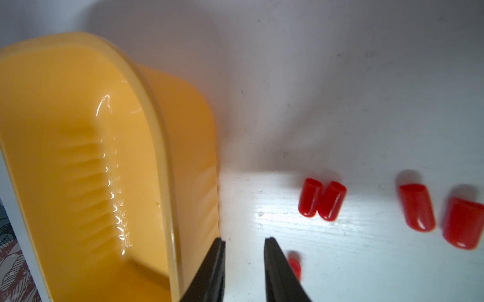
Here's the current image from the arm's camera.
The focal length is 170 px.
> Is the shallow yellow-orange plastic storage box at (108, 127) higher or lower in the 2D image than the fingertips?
In the 2D image, the shallow yellow-orange plastic storage box at (108, 127) appears higher than the fingertips.
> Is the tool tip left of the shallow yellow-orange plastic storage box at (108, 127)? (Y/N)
N.
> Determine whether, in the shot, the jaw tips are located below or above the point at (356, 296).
The jaw tips appear above the point at (356, 296) in the shot.
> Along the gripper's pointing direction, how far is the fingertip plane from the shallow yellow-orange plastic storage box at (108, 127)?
The fingertips would draw even with the shallow yellow-orange plastic storage box at (108, 127) after a forward move of 4 inches.
